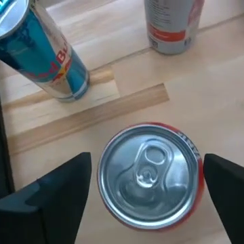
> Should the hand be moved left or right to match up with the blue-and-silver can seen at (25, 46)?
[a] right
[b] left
[b] left
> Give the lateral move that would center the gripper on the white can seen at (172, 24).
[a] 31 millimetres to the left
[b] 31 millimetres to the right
[b] 31 millimetres to the right
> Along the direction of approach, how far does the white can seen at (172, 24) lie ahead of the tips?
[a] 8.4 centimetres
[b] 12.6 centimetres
[b] 12.6 centimetres
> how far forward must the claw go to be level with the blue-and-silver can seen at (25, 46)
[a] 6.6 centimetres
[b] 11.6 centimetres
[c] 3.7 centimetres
[a] 6.6 centimetres
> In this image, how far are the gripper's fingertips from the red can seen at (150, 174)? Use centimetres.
1.6 centimetres
